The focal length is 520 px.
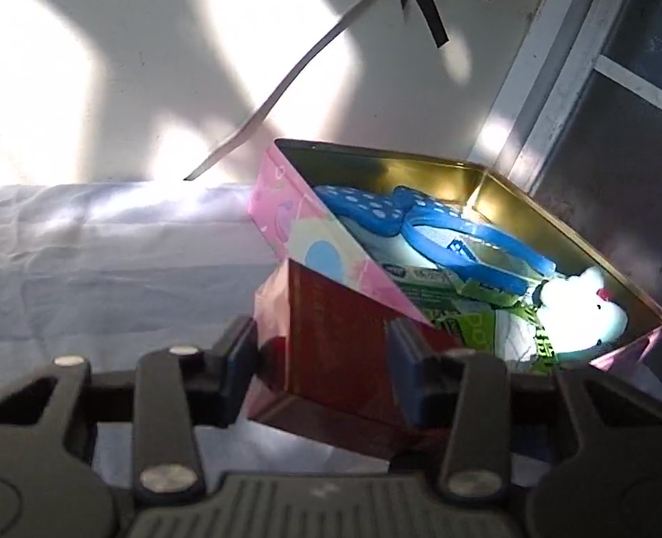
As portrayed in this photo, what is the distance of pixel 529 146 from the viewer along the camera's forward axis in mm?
681

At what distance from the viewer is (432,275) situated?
415 mm

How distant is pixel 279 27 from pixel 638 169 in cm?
47.4

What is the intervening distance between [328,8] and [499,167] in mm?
368

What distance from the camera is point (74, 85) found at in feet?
1.163

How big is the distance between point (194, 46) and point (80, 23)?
10.1 centimetres

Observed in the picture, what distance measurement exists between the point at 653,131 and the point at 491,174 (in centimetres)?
22.6

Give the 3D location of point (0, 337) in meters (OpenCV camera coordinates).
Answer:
(-0.184, 0.044, 0.248)

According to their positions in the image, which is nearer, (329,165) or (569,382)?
(569,382)

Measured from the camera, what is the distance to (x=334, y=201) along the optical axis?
422mm

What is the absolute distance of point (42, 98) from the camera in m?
0.345

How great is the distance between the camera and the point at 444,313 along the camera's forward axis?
36.5 centimetres

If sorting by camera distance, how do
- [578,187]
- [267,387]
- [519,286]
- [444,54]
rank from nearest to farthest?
[267,387] → [519,286] → [444,54] → [578,187]

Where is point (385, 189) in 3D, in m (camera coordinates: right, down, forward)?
(0.059, -0.085, 0.553)

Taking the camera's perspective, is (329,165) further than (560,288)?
Yes

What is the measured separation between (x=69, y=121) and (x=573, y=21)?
609mm

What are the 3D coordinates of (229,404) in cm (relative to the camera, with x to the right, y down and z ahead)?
(-2.1, 2.9, 10.6)

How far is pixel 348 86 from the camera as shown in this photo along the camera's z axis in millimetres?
511

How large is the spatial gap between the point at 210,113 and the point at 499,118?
16.30 inches

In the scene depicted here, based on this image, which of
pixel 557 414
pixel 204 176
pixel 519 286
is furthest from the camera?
pixel 204 176

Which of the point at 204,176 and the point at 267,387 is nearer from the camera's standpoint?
the point at 267,387

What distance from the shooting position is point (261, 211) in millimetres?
449

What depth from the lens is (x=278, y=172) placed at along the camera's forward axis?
16.51 inches
